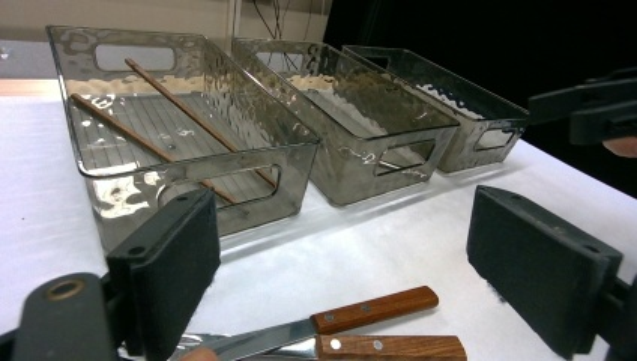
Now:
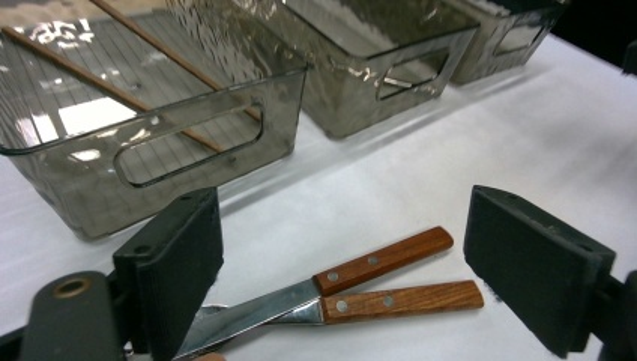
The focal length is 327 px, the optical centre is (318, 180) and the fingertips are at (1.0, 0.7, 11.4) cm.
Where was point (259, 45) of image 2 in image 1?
[280, 124]
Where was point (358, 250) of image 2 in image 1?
[352, 299]
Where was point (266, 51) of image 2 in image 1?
[286, 129]
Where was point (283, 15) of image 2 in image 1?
[301, 103]
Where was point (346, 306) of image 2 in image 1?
[339, 344]
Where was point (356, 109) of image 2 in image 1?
[356, 182]
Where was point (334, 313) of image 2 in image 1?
[328, 350]
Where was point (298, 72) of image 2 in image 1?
[310, 144]
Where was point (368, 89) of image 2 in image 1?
[367, 166]
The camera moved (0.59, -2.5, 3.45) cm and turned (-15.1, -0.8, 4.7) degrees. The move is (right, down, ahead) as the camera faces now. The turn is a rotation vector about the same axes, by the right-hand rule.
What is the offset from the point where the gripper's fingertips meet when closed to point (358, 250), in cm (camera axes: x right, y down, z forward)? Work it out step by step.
Same point in image 1: (352, 299)
Lens distortion: small
Without the rotation = (352, 299) rotated by (15.1, 0.8, -4.7) degrees = (360, 205)
Disparity in y = 205 - 250 = -45 px
Pixels from centre = 205 - 180 = 25 px
Depth = (focal length × move down - pixels from centre × move ahead) / disparity = (327 × (-2.5) - 25 × 3.45) / (-45) = (-817.5 - 86.25) / (-45) = -903.75 / (-45) = 20.1 cm
Right of the camera = (x - centre x) × depth / focal length = (358 - 318) × 20.1 / 327 = 2.5 cm
Down from the camera = (y - centre y) × depth / focal length = (250 - 180) × 20.1 / 327 = 4.3 cm
From the fingertips = (right, down, depth) - fingertips = (2.5, 4.3, 20.1) - (1.0, 0.7, 11.4) = (1.5, 3.6, 8.7) cm
Is that point where the fingertips would close? no
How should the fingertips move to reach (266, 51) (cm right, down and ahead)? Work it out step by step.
Same point in image 1: (286, 129)
Lens distortion: small
Without the rotation = (286, 129) rotated by (15.1, 0.8, -4.7) degrees = (280, 38)
Disparity in x = 280 - 266 = 14 px
Pixels from centre = 280 - 318 = -38 px
Depth = (focal length × move right - pixels from centre × move ahead) / disparity = (327 × 0.59 - (-38) × 3.45) / 14 = (192.93 - (-131.1)) / 14 = 324.03 / 14 = 23.1 cm
Right of the camera = (x - centre x) × depth / focal length = (266 - 318) × 23.1 / 327 = -3.7 cm
Down from the camera = (y - centre y) × depth / focal length = (51 - 180) × 23.1 / 327 = -9.1 cm
From the fingertips = (right, down, depth) - fingertips = (-3.7, -9.1, 23.1) - (1.0, 0.7, 11.4) = (-4.7, -9.8, 11.7) cm
Is that point where the fingertips would close? no
